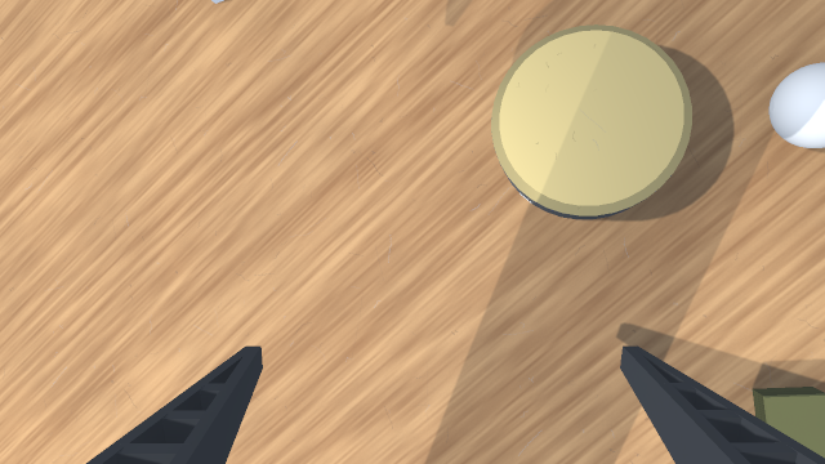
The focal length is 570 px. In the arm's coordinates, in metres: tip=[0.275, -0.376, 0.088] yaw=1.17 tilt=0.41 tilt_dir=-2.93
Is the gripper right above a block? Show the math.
Block: pixel (794, 414)
Going straight down, the gripper lands at: (490, 311)
Offset right in the image ≈ 0.130 m
Offset up in the image ≈ -0.038 m
Image right, in the arm's axes = (cos(yaw), sin(yaw)) = (cos(1.17), sin(1.17)) = (0.390, 0.921)
Image up, in the arm's axes = (-sin(yaw), cos(yaw)) = (-0.921, 0.390)
Move = offset right × image right + offset up × image up = 0.130 × (0.390, 0.921) + (-0.038) × (-0.921, 0.390) = (0.086, 0.105) m
Target = tip + move = (0.275, -0.376) + (0.086, 0.105) = (0.361, -0.271) m
Length of the move = √(0.086² + 0.105²) = 0.136 m
Lined up (within 0.02 m)? 0.136 ≥ 0.02, so no
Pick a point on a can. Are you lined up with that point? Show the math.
Can: pixel (591, 121)
Going straight down, the gripper lands at: (490, 311)
Offset right in the image ≈ 0.047 m
Offset up in the image ≈ 0.086 m
Image right, in the arm's axes = (cos(yaw), sin(yaw)) = (cos(1.17), sin(1.17)) = (0.390, 0.921)
Image up, in the arm's axes = (-sin(yaw), cos(yaw)) = (-0.921, 0.390)
Move = offset right × image right + offset up × image up = 0.047 × (0.390, 0.921) + 0.086 × (-0.921, 0.390) = (-0.061, 0.077) m
Target = tip + move = (0.275, -0.376) + (-0.061, 0.077) = (0.214, -0.299) m
Length of the move = √((-0.061)² + 0.077²) = 0.098 m
Lined up (within 0.02 m)? 0.098 ≥ 0.02, so no
